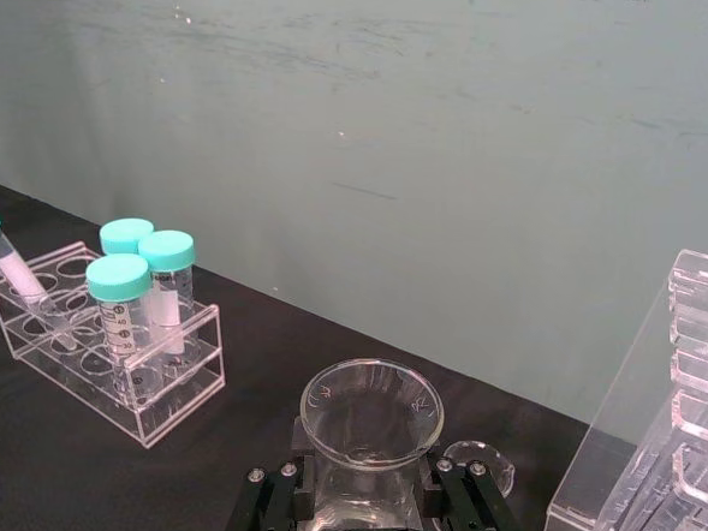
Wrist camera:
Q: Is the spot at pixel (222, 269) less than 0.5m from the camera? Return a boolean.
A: False
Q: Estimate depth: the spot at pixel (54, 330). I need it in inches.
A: Approximately 13.4in.
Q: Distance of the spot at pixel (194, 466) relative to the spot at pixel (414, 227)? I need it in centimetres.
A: Approximately 55.7cm.
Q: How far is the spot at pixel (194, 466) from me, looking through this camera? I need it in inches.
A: Approximately 11.8in.
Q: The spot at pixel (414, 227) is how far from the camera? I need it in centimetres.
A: Approximately 78.3cm.
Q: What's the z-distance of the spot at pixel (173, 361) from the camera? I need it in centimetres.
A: Approximately 31.8cm.
